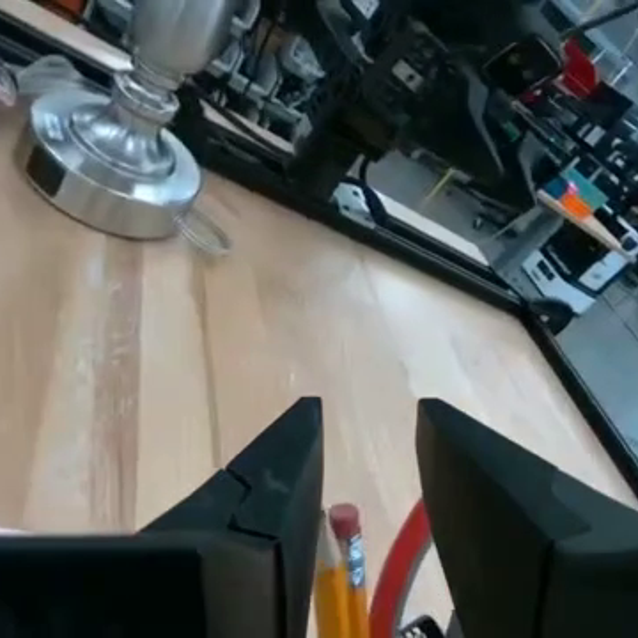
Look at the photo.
the orange pencil at pixel <355, 605> position wrt fingertips: Left 0.1 cm, down 4.7 cm, forward 0.0 cm
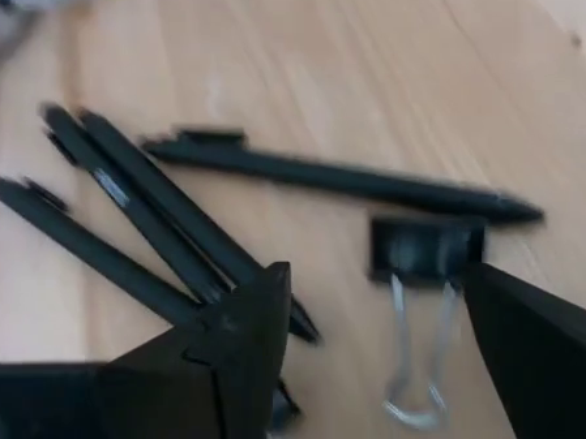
the black binder clip at pixel <423, 249> position wrt fingertips: Right 1.3 cm, up 0.3 cm, forward 1.1 cm
